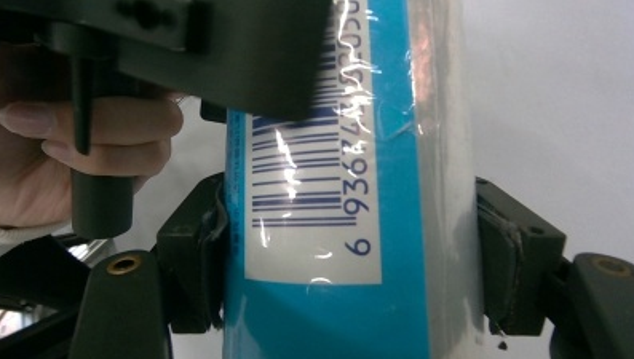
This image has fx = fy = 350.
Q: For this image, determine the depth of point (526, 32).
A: 21.1 centimetres
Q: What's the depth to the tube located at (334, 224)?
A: 6.4 centimetres
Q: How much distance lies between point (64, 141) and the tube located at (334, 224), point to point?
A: 12.1 centimetres
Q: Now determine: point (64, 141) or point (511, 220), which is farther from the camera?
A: point (64, 141)
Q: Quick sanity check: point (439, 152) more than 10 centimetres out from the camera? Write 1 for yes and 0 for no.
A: 0
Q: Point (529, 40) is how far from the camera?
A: 20.8 centimetres
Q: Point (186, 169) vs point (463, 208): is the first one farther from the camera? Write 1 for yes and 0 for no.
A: 1
